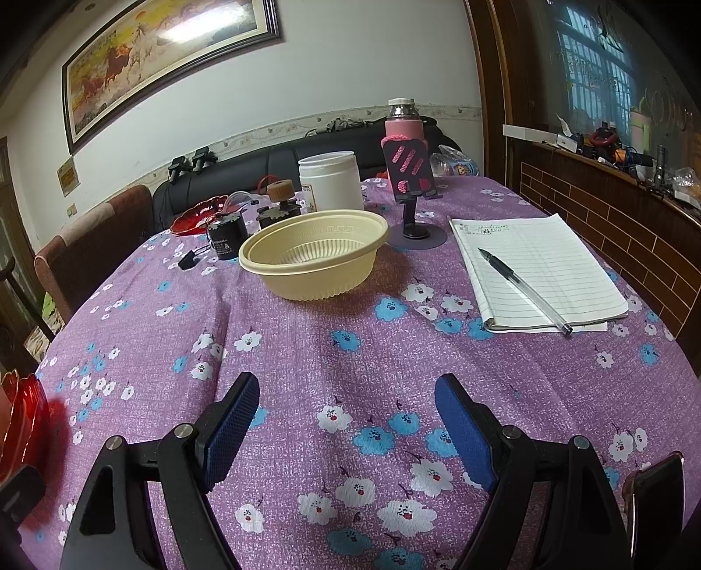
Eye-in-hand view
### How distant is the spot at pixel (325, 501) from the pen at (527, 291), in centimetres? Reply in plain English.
Measured in 3D, the distance from the pen at (527, 291) to the spot at pixel (325, 501) is 22.8 cm.

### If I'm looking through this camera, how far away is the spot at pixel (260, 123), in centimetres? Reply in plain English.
The image puts the spot at pixel (260, 123) at a depth of 128.9 cm.

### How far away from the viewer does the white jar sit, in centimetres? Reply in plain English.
Along the camera's viewing axis, the white jar is 32.6 cm out.

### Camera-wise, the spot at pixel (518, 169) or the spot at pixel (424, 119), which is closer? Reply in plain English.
Comparing the spot at pixel (518, 169) and the spot at pixel (424, 119), the smaller distance from the camera belongs to the spot at pixel (518, 169).

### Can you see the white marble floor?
no

